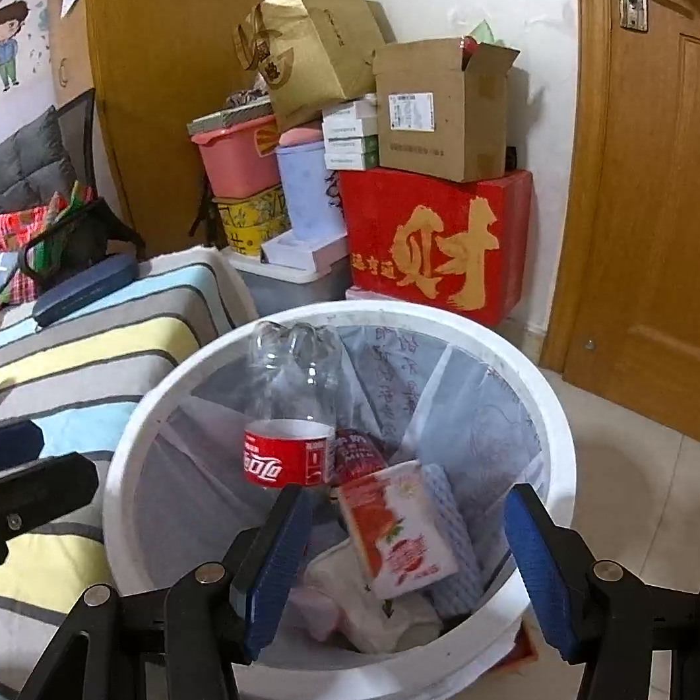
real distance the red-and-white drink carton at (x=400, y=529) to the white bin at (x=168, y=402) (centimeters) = 15.9
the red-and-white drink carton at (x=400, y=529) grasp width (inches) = 2.0
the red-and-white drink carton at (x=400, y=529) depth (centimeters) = 22.2
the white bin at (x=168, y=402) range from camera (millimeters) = 219
